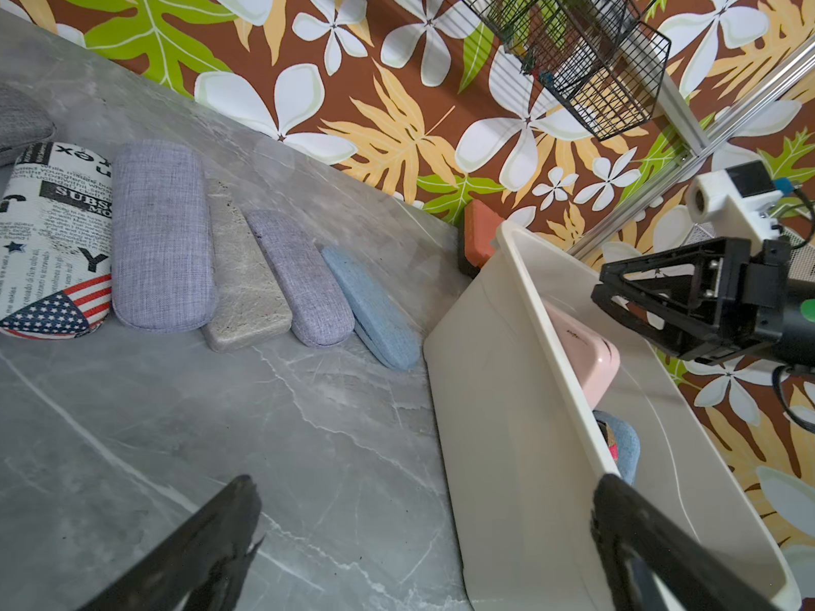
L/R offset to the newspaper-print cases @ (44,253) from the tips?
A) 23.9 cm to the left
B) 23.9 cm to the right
A)
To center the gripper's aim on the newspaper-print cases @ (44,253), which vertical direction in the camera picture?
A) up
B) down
A)
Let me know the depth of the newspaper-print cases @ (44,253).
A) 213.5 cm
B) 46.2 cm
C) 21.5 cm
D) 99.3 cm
C)
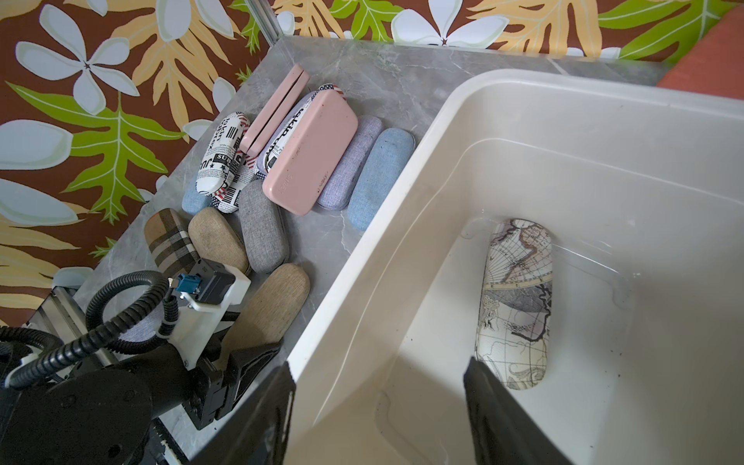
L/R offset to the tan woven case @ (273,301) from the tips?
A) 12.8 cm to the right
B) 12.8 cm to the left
B)
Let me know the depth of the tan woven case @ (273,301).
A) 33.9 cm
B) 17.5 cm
A)
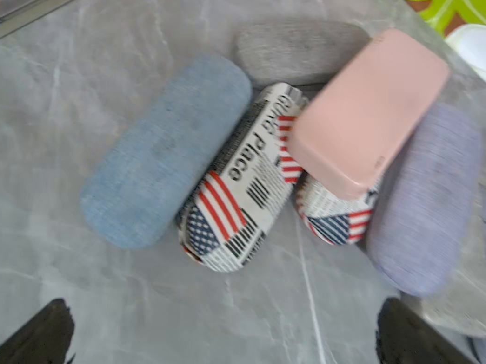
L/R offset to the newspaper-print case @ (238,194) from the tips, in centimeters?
1.1 cm to the right
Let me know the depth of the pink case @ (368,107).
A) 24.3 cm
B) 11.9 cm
A)
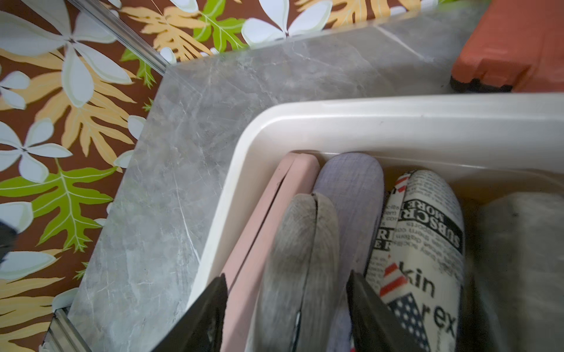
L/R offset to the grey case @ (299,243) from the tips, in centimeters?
0.9 cm to the right
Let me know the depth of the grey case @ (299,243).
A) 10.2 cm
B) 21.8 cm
A)
